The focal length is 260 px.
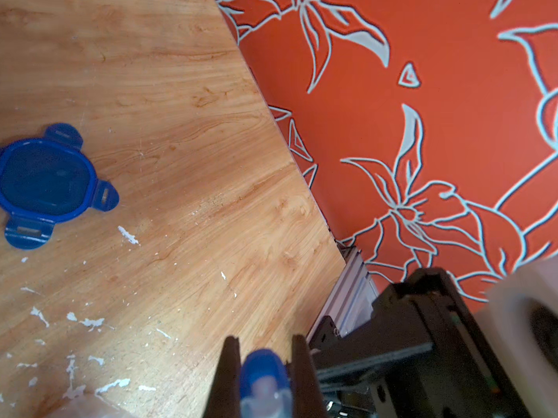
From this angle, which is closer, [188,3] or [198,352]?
[198,352]

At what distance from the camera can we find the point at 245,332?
1.281 feet

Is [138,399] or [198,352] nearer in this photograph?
[138,399]

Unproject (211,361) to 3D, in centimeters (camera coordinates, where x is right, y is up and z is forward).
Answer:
(-8.8, -18.5, 34.3)

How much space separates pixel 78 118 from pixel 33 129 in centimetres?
4.7

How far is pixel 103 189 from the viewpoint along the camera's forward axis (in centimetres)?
29.8

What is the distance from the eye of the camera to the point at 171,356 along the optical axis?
12.18 inches

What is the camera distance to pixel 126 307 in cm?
28.9

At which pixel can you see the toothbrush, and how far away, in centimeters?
(265, 374), 8.0 centimeters

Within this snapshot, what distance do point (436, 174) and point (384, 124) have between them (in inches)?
5.34

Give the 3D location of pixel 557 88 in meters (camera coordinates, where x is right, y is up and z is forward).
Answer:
(0.406, 0.166, 0.397)

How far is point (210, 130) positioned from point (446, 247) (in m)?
0.53

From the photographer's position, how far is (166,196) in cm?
35.5

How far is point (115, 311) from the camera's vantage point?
0.922 ft

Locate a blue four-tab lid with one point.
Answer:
(36, 184)

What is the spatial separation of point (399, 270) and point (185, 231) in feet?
1.73

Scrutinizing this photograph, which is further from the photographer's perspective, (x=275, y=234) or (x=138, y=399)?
(x=275, y=234)

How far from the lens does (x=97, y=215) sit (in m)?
0.29

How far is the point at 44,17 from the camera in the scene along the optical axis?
0.30 m
